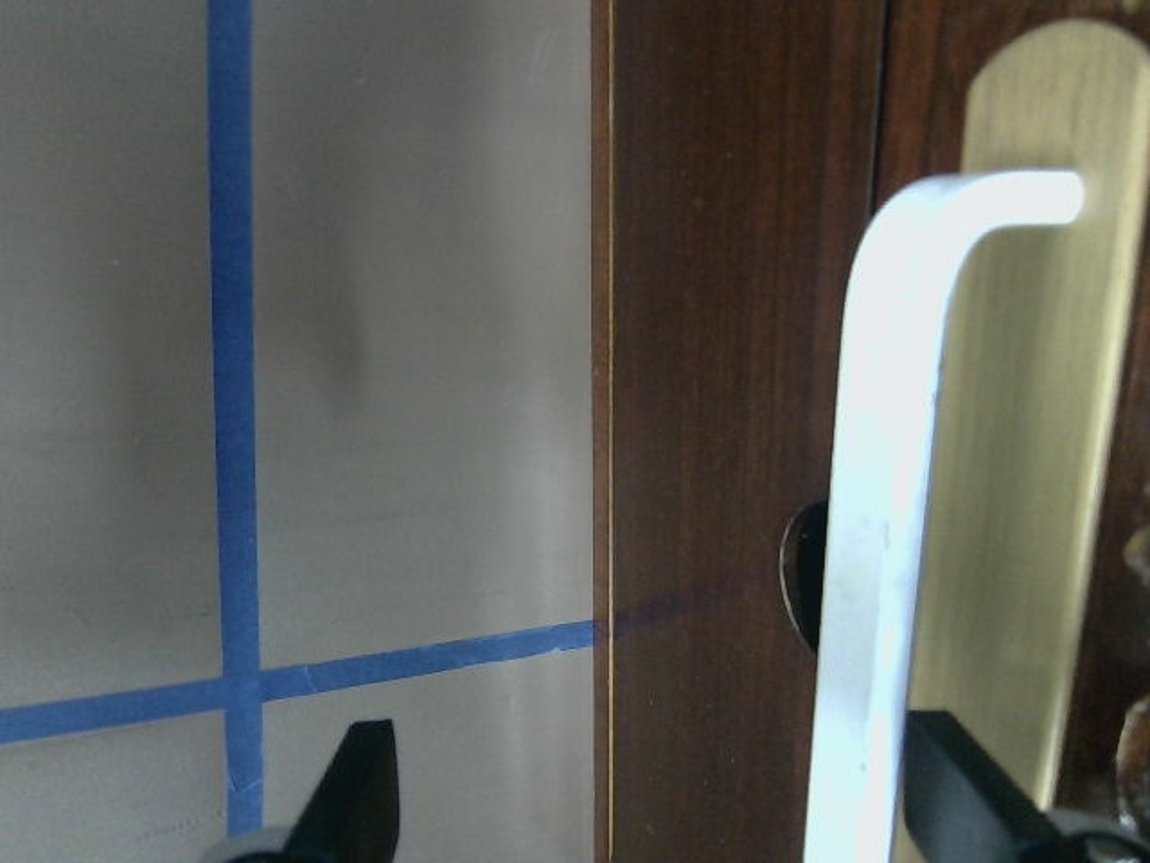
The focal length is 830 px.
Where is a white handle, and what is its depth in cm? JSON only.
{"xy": [920, 238], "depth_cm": 11.0}
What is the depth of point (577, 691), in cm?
29.3
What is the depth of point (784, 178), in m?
0.181
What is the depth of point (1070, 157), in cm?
11.7
